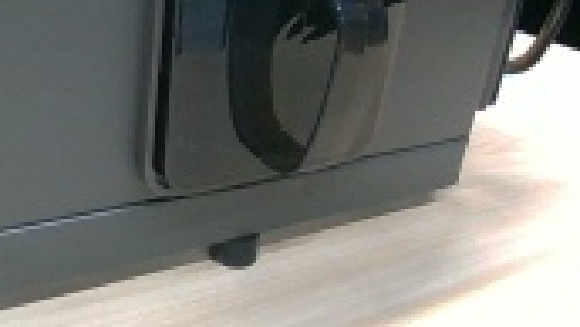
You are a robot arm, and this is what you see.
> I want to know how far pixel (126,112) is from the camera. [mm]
193 mm
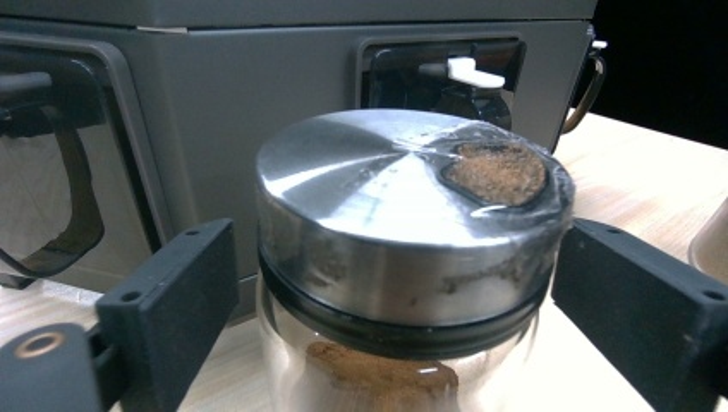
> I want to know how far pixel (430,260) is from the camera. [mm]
61 mm
